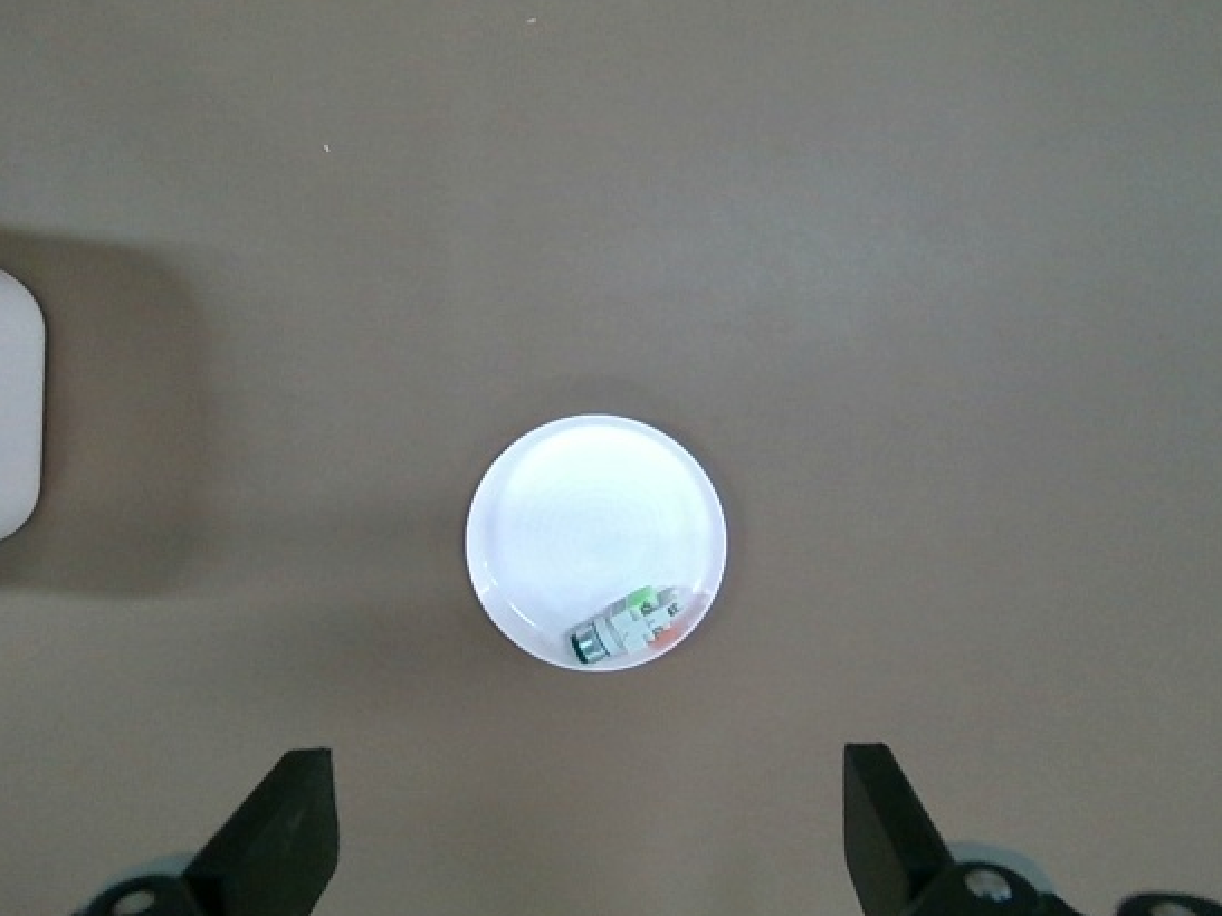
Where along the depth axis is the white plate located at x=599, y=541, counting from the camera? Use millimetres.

About 624 millimetres.

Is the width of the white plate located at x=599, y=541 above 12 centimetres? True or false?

True.

